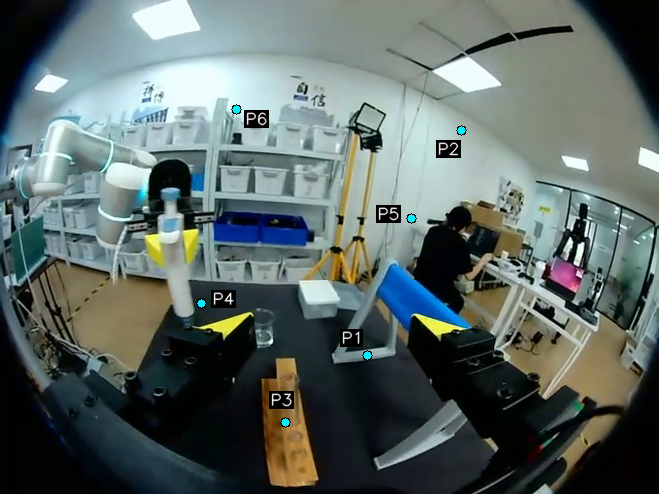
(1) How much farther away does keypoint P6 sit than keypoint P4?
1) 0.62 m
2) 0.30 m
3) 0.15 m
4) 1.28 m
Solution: 4
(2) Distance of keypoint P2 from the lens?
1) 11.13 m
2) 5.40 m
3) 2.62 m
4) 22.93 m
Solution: 3
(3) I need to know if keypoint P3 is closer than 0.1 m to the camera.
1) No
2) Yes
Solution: 1
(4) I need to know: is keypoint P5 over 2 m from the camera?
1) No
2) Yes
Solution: 2
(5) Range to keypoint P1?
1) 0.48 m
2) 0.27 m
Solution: 1
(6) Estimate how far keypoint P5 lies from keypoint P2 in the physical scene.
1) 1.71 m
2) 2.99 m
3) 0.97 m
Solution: 1
